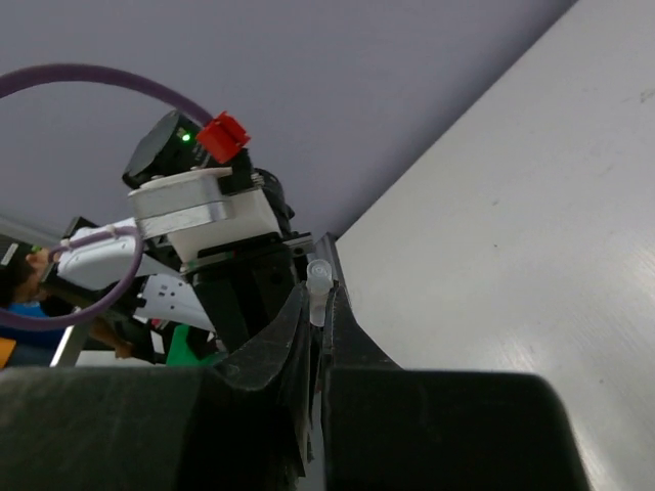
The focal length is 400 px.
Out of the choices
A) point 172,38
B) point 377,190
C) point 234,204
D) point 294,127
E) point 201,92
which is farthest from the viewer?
point 377,190

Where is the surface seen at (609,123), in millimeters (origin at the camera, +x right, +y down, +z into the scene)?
(346, -152, 503)

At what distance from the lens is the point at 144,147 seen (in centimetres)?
27.2

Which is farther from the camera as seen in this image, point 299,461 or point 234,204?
point 234,204

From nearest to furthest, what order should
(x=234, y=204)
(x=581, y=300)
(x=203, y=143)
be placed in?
(x=203, y=143), (x=234, y=204), (x=581, y=300)

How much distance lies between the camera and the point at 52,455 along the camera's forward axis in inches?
1.21

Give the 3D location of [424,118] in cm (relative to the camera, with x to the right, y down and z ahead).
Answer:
(17.0, -24.0, 76.9)

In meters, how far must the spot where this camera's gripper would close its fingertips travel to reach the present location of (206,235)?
0.107

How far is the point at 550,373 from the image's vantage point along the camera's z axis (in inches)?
17.00

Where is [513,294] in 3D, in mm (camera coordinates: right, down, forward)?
(224, 64, 505)

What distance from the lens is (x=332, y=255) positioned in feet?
2.809

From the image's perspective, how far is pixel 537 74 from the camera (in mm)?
633

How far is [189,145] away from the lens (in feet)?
0.864

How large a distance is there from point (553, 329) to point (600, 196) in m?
0.169

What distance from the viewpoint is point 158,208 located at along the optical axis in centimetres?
18.7

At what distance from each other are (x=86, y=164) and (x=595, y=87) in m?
0.816

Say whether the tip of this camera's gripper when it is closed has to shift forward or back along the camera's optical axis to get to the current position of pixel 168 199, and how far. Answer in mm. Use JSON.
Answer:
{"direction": "forward", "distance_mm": 37}

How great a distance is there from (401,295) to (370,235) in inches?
6.76

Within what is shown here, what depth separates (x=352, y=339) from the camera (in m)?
0.093

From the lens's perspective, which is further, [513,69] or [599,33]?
[513,69]

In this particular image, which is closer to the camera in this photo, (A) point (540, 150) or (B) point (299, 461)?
(B) point (299, 461)

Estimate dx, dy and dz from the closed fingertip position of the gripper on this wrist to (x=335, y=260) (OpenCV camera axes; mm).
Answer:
(4, 17, 694)

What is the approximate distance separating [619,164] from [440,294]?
0.277 m

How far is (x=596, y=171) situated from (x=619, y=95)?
0.110 meters

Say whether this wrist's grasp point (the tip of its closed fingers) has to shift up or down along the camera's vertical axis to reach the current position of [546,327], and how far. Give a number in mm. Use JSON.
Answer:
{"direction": "down", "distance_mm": 78}

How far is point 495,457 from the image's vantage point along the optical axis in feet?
0.099

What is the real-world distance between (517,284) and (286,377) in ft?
1.634
